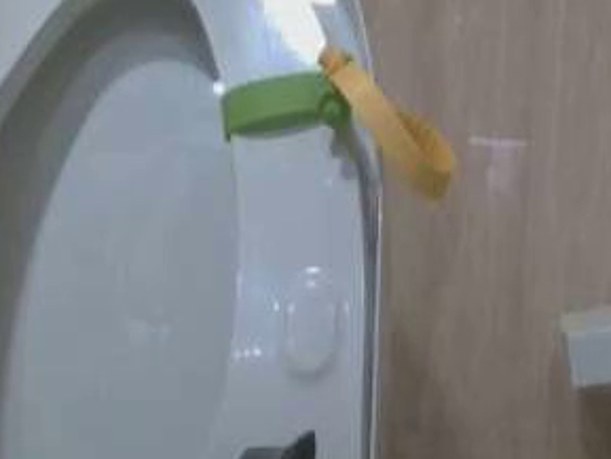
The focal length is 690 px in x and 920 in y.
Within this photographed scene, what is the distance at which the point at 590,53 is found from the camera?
660 millimetres

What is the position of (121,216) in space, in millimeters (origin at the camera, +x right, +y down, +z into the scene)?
(-121, -6, 505)

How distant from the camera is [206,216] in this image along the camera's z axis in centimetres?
48.2

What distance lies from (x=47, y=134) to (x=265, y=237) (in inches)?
7.93

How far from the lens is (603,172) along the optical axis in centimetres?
64.8

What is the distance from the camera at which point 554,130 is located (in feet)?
2.18

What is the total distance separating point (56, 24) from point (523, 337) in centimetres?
44.9

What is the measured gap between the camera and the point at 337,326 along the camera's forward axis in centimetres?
36.4

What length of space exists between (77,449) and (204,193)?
150 mm

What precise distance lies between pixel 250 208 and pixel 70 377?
171 mm

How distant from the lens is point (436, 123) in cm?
69.6

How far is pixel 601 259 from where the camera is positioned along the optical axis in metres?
0.64

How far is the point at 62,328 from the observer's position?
1.653 feet

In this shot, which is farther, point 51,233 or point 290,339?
point 51,233

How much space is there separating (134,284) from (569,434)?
41.8 centimetres

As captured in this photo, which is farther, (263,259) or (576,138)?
(576,138)

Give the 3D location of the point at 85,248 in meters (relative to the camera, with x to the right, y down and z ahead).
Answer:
(-0.145, 0.010, 0.508)

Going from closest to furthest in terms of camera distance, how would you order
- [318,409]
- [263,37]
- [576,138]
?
[318,409]
[263,37]
[576,138]

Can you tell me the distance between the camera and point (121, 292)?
1.630 ft

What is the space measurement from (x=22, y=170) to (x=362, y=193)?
0.26 meters

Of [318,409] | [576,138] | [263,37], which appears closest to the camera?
[318,409]

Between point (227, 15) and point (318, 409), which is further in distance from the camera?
point (227, 15)

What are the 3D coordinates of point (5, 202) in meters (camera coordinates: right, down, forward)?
(-0.198, -0.014, 0.517)
